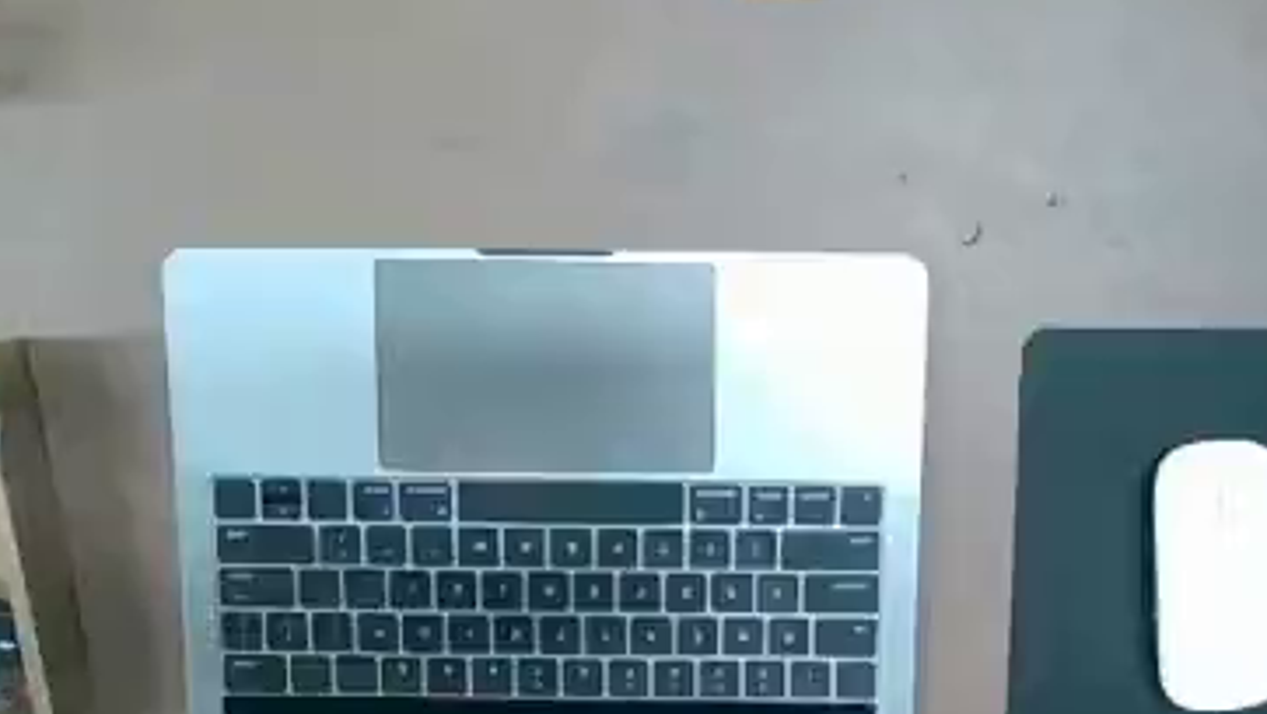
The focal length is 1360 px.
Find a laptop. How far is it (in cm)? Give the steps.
Position in the image: (551, 530)
Edges: (187, 658), (915, 658)
Size in pixels = 915 - 187 = 728 px
True size ≈ 30.6 cm
Depth = focal length * true size / size in pixels = 1360 * 30.6 / 728 = 57.2 cm
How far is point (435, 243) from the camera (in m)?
0.543
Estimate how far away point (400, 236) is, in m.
0.542
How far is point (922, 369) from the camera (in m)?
0.547
